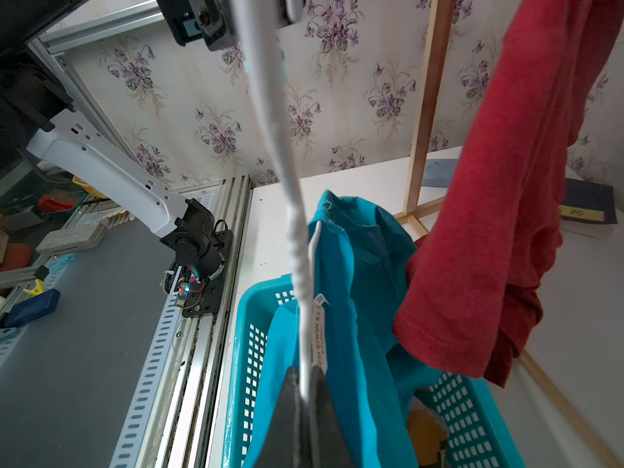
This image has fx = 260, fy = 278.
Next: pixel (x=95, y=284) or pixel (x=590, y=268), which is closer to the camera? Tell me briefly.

Closer: pixel (x=590, y=268)

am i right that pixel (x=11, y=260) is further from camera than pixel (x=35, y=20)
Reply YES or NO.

YES

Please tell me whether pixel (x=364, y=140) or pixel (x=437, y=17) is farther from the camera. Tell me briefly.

It's pixel (x=364, y=140).

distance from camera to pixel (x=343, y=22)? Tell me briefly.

Estimated at 54.3 cm.

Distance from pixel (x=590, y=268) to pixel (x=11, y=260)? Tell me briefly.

167.2 cm or so.

